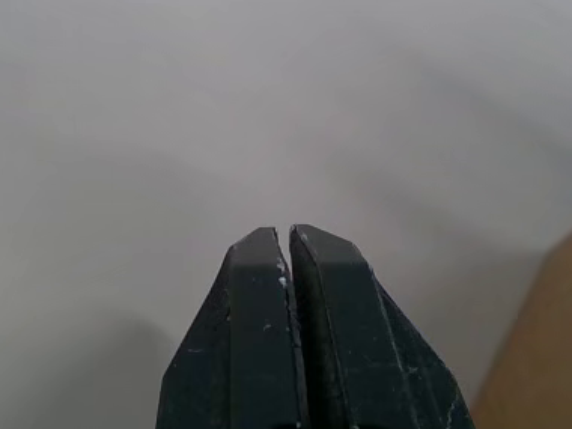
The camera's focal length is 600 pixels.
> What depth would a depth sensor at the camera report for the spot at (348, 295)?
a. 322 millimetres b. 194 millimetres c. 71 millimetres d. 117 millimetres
c
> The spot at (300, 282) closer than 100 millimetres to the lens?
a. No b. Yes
b
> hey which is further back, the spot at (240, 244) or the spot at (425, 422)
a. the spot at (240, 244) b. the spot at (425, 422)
a
